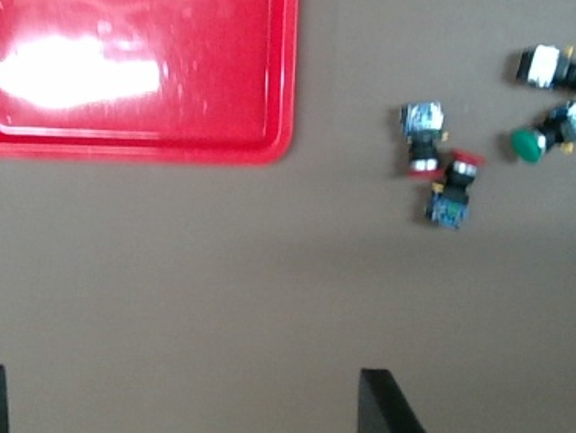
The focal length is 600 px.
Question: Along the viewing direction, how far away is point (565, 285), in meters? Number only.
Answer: 0.702

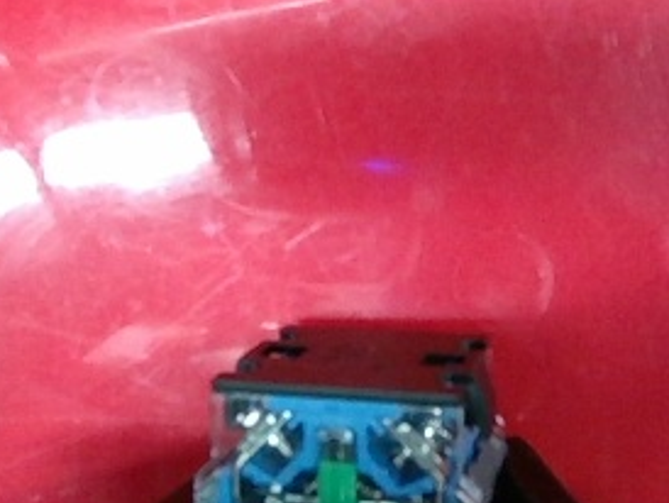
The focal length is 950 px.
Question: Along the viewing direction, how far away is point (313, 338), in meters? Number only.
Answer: 0.143

